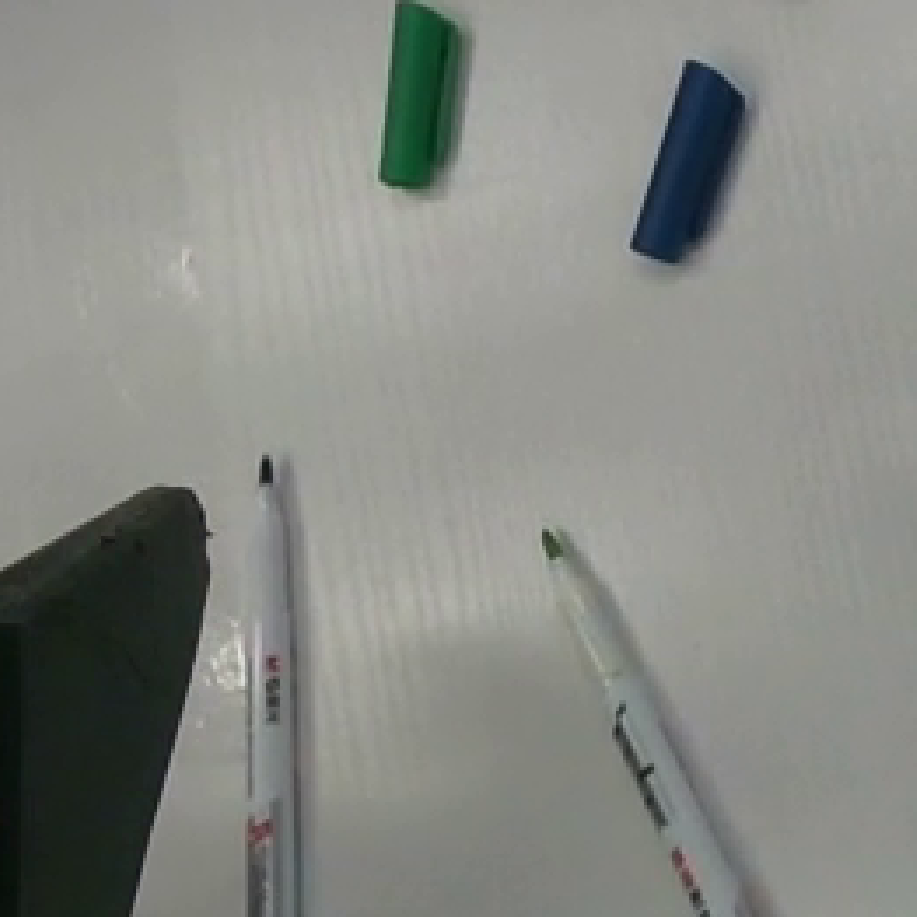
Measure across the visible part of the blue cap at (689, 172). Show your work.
Real span ≈ 4.1 cm
Edge pixels: (662, 261), (719, 74)
Span in the image = sqrt((719 - 662)^2 + (261 - 74)^2) = 195 px
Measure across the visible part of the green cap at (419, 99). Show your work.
Real span ≈ 4.1 cm
Edge pixels: (411, 188), (429, 7)
Span in the image = sqrt((429 - 411)^2 + (188 - 7)^2) = 182 px
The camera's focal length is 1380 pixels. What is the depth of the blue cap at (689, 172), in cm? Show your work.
Depth = focal length * real span / span in the image = 1380 * 4.1 / 195 = 29.0 cm
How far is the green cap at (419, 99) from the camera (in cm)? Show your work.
Depth = focal length * real span / span in the image = 1380 * 4.1 / 182 = 31.1 cm
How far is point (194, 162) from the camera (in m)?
0.337
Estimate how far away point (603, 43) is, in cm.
30.4
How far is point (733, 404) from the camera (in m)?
0.285
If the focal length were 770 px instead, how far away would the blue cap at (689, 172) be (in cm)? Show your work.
Depth = focal length * real span / span in the image = 770 * 4.1 / 195 = 16.2 cm
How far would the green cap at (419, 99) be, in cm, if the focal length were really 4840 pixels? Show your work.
Depth = focal length * real span / span in the image = 4840 * 4.1 / 182 = 109.0 cm
